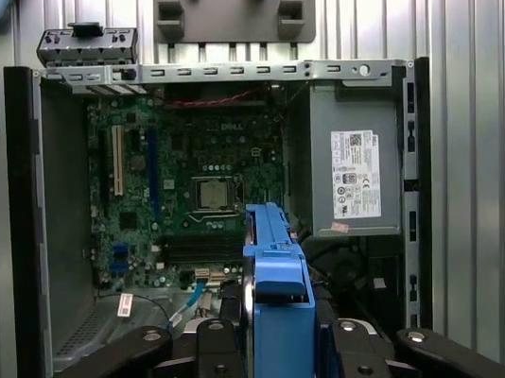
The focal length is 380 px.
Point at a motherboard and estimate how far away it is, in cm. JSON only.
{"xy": [176, 172], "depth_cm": 47.3}
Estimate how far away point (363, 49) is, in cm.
48.9
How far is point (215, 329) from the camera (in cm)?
10.8
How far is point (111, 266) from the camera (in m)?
0.468
